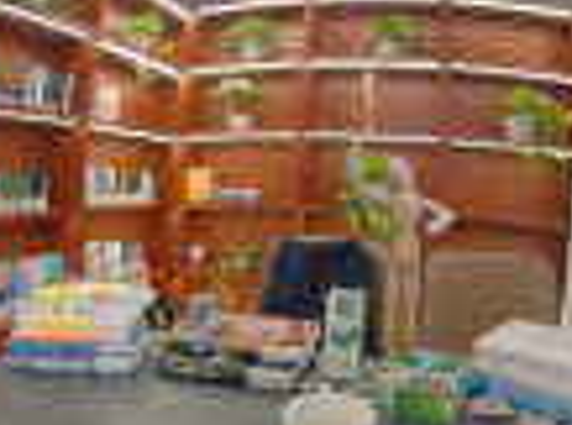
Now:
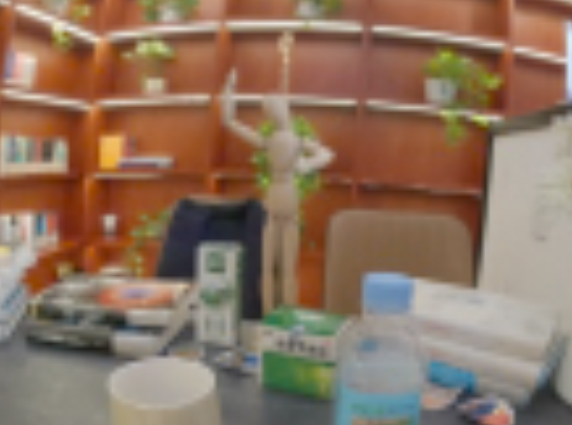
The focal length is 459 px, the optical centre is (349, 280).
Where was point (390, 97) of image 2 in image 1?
[472, 133]
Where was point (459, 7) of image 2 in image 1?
[532, 43]
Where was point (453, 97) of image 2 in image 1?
[532, 133]
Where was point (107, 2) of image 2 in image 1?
[187, 39]
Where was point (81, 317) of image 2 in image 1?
[212, 352]
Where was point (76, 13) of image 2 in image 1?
[158, 49]
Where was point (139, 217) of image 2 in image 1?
[227, 249]
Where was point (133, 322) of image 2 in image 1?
[265, 358]
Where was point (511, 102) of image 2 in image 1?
out of view
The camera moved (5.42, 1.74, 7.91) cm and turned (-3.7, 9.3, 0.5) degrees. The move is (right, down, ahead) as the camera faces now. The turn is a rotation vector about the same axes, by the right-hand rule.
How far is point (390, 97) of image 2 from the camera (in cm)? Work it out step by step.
Match in image 1: (472, 133)
Lens distortion: too large to triangulate
Depth ≈ 239.2 cm
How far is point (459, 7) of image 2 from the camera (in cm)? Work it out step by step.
Match in image 1: (532, 43)
Lens distortion: too large to triangulate
Depth ≈ 227.2 cm
